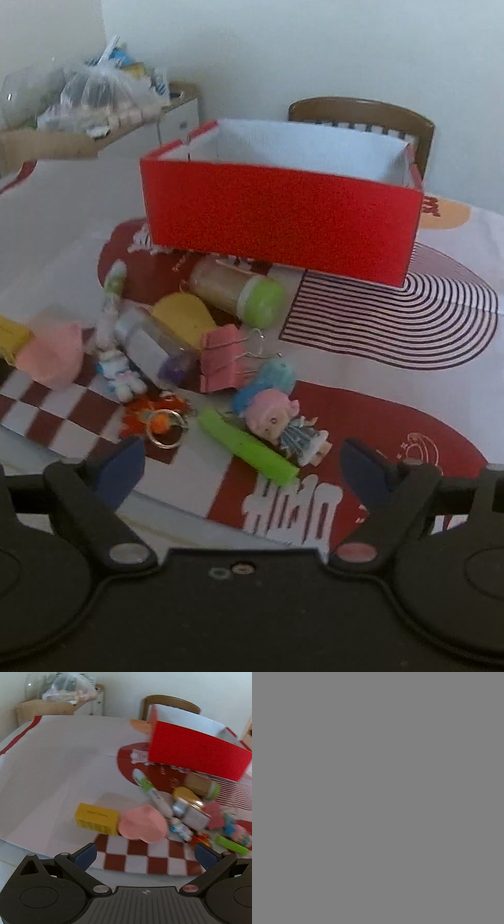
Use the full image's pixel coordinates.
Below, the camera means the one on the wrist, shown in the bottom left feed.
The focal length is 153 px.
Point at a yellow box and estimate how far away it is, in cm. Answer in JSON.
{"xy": [96, 818], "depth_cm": 22.3}
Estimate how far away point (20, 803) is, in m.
0.24
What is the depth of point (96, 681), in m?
0.81
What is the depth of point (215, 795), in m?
0.31
